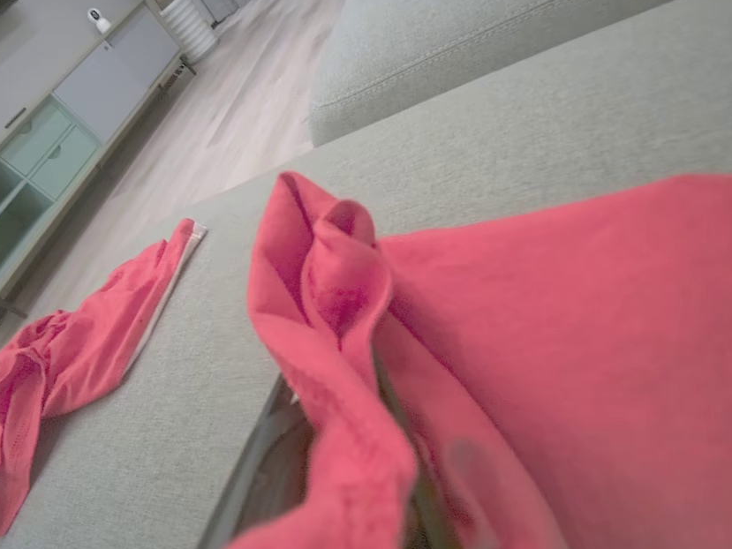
point [144, 181] depth (from camera) (metres) = 2.00
sensor-to-point [582, 176] distance (metres) = 0.19
more distant of point [27, 235] / point [218, 251] = point [27, 235]
point [298, 49] range from camera (metres) = 1.96
depth to point [56, 27] (metres) = 2.46
point [470, 342] camera distance (metres) = 0.13
